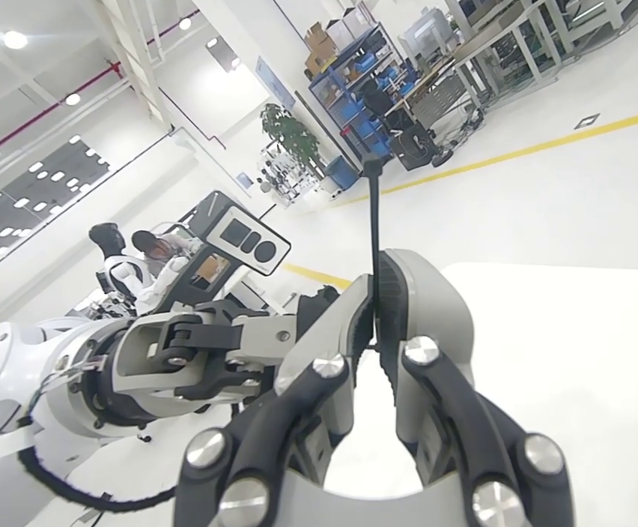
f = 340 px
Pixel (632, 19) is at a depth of 250.4 centimetres.
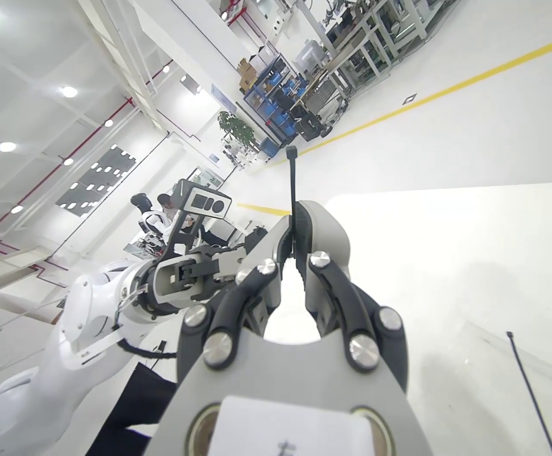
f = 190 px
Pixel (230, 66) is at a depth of 483.1 centimetres.
